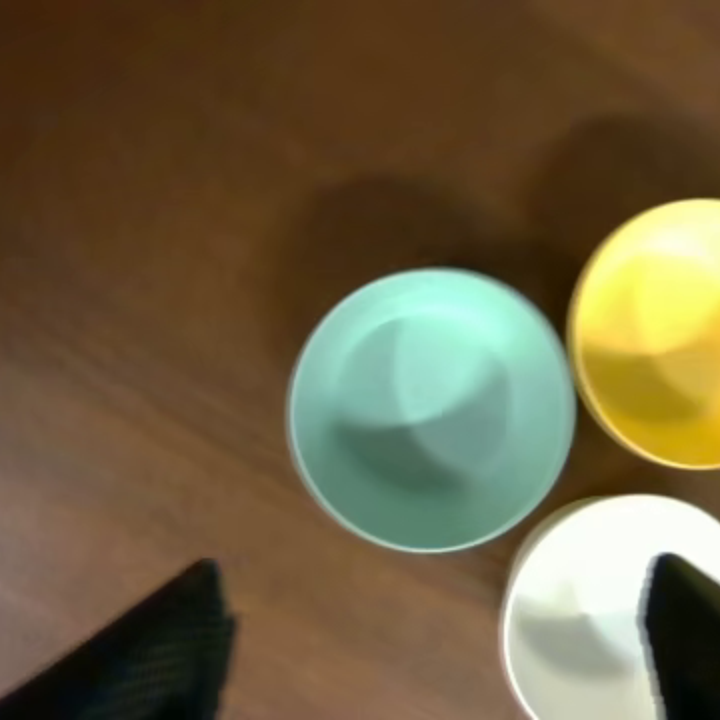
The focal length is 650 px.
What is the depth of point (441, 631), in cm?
32.4
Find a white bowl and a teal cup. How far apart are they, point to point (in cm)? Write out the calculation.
White bowl: at (573, 639), depth ≈ 32.8 cm
Teal cup: at (431, 401), depth ≈ 31.9 cm
Gap in the image plane ≈ 14.1 cm
Depth gap = 32.8 - 31.9 = 0.9 cm
Total distance = √(gap in the image plane² + depth gap²) = √(14.1² + 0.9²) = 14.1 cm
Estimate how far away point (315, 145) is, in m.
0.313
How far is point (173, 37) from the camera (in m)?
0.305
